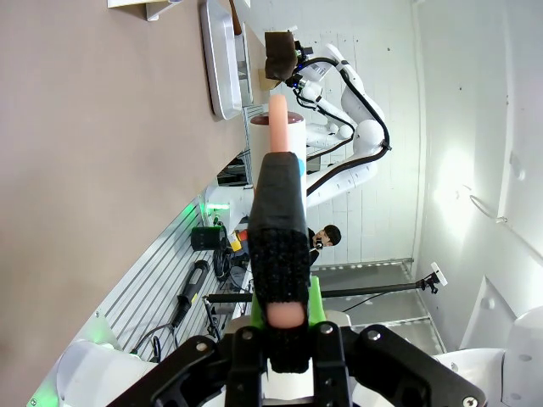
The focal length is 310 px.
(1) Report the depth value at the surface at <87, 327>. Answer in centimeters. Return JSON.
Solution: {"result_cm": 41.9}
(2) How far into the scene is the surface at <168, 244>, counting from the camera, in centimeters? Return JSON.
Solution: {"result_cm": 79.6}
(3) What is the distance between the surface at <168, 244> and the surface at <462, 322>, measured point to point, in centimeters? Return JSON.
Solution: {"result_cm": 317.0}
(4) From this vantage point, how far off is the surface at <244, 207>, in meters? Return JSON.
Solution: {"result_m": 1.090}
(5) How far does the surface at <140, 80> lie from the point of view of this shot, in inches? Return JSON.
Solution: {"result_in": 15.9}
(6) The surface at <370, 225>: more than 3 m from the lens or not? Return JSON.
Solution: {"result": true}
